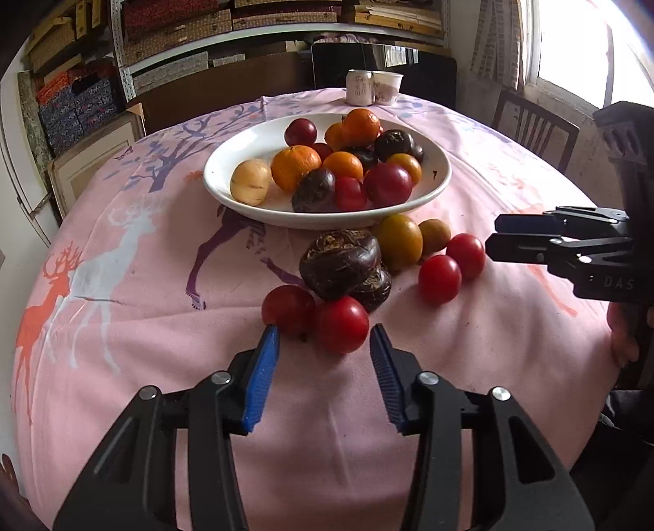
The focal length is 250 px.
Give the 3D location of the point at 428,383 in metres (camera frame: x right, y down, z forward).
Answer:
(0.034, 0.037, 0.071)

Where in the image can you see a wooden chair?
(531,123)

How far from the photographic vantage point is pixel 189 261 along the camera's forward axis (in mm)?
187

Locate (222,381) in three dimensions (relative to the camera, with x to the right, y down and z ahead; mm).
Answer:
(-34, 38, 74)

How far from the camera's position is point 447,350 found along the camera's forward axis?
0.419 ft

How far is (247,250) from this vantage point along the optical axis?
7.53 inches

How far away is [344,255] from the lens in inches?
4.66

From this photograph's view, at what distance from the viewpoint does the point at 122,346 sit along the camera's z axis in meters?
0.13

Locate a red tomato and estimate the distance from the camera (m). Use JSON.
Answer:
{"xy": [341, 325], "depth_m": 0.117}

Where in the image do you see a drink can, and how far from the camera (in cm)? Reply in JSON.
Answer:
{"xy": [360, 87], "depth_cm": 45.9}

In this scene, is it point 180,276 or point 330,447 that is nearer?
point 330,447

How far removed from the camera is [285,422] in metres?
0.11

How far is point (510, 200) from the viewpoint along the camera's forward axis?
0.23 m

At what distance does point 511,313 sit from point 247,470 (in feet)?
0.61

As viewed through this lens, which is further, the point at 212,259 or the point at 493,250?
the point at 212,259

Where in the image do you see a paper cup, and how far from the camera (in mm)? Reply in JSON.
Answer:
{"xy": [386, 88], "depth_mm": 463}

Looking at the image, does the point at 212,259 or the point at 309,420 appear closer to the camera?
the point at 309,420

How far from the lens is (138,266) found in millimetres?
185

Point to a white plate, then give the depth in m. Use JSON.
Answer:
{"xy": [442, 180], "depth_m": 0.203}

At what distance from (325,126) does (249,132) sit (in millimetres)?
110

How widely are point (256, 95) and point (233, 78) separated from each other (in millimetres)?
156

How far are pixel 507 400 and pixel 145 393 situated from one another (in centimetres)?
12.0
